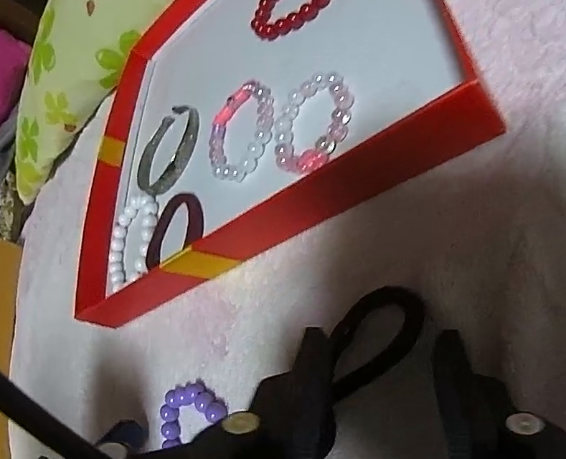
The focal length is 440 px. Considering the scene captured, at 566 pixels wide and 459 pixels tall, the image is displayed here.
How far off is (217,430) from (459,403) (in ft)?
0.167

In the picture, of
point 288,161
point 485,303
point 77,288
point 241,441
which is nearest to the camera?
point 241,441

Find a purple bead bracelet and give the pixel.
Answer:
[190, 408]

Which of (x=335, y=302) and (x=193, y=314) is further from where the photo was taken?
(x=193, y=314)

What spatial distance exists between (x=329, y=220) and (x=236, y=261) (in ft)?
0.166

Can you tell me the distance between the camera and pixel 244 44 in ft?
0.865

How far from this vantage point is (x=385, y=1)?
187mm

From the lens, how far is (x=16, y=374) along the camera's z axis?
1.613 ft

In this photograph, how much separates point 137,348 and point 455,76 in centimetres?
22.7

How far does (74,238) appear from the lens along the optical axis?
1.330 ft

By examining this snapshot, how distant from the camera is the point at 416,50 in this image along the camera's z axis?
164 mm

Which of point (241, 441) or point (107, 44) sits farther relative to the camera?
point (107, 44)

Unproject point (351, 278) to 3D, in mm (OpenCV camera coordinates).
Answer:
(24, 18, 155)

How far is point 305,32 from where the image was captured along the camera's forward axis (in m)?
0.221

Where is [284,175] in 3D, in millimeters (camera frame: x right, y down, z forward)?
(0, -24, 194)

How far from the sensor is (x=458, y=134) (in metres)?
0.129

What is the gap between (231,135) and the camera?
0.234 m

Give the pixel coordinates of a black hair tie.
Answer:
(385, 293)

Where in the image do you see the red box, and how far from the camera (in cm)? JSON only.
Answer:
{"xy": [369, 179], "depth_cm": 14.8}

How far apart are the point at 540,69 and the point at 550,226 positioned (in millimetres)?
61
